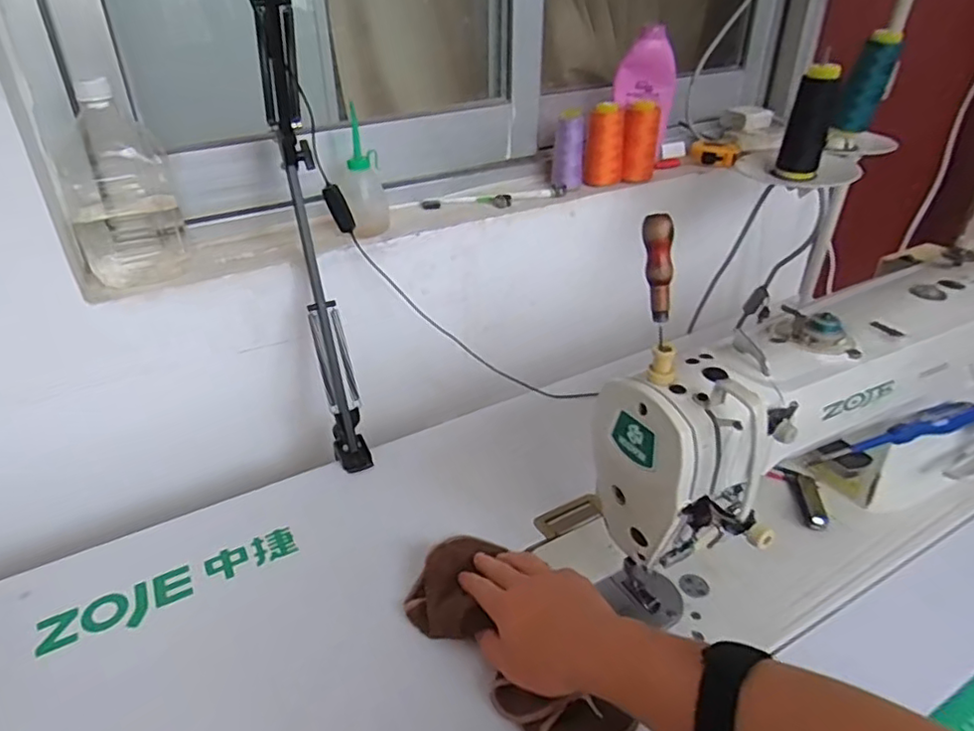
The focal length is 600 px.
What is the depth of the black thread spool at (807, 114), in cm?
62.6
